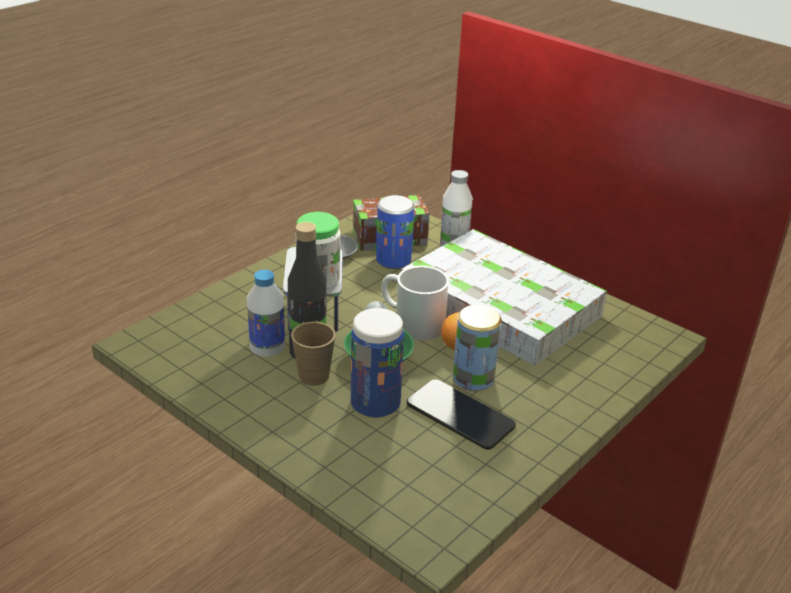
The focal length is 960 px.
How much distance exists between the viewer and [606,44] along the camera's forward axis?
212.59 inches

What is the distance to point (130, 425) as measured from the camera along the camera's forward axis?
8.631 ft

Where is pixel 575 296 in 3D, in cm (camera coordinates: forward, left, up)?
(161.2, -30.4, 0.1)

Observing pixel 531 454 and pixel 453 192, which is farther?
pixel 453 192

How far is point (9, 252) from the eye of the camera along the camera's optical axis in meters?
3.349

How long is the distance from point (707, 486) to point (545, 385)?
0.746 meters

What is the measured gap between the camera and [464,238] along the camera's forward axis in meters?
1.759

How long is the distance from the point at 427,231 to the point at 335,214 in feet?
6.137

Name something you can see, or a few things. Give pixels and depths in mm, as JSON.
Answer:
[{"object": "jar", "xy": [376, 362], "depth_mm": 1353}, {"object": "box", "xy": [517, 293], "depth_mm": 1612}]

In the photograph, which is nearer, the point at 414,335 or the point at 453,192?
the point at 414,335

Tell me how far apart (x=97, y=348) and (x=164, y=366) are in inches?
4.84

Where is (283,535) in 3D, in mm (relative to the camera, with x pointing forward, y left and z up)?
(2323, 271, -582)

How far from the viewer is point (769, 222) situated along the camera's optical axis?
1.700 m

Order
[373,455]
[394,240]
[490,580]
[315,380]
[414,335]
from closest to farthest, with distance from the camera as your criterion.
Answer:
[373,455], [315,380], [414,335], [394,240], [490,580]

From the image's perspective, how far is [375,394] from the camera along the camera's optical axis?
1.385 metres

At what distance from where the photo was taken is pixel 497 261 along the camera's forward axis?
1.696m

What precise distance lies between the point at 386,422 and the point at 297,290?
0.792 feet

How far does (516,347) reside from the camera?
1.546 metres
